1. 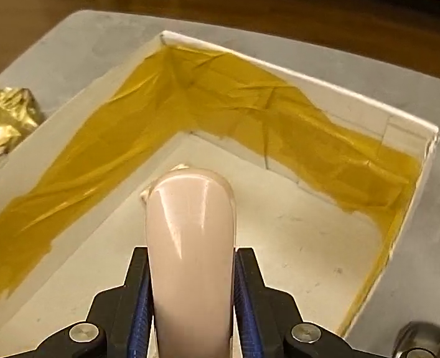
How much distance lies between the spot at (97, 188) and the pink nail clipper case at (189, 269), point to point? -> 236 mm.
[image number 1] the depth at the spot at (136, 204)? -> 339 mm.
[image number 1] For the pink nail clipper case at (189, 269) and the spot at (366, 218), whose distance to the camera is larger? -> The spot at (366, 218).
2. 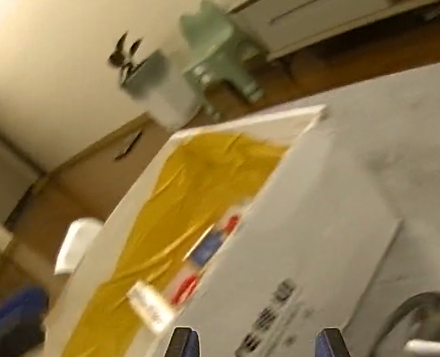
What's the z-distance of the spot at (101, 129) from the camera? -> 3753 mm.
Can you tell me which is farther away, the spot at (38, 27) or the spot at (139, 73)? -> The spot at (38, 27).
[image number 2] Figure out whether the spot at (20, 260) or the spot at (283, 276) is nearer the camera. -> The spot at (283, 276).
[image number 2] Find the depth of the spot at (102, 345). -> 401 mm.
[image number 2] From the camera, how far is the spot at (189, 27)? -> 2107 mm.
